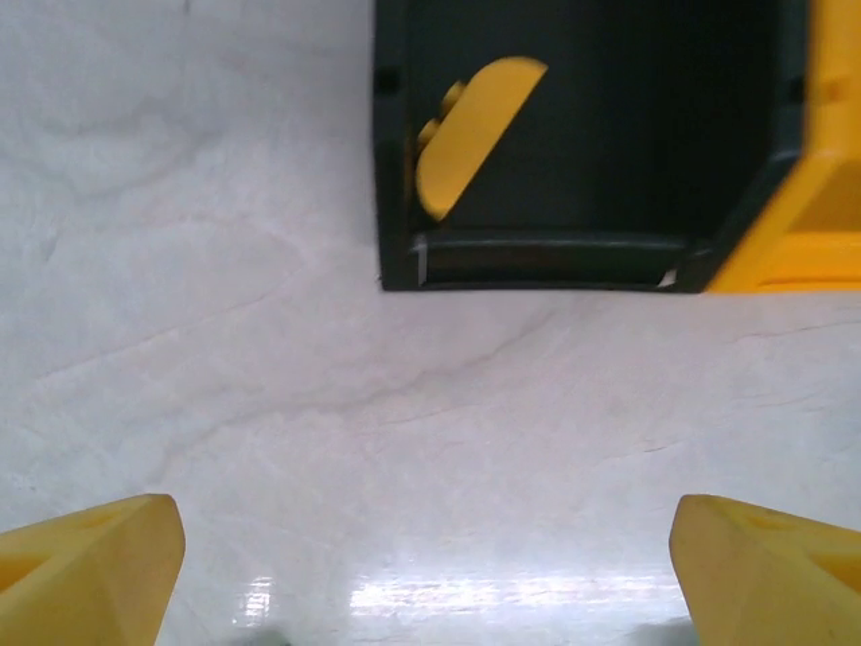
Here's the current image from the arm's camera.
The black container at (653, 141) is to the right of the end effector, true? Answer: Yes
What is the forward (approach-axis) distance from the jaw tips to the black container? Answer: 6.1 in
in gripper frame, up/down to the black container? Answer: Up 1.8 in
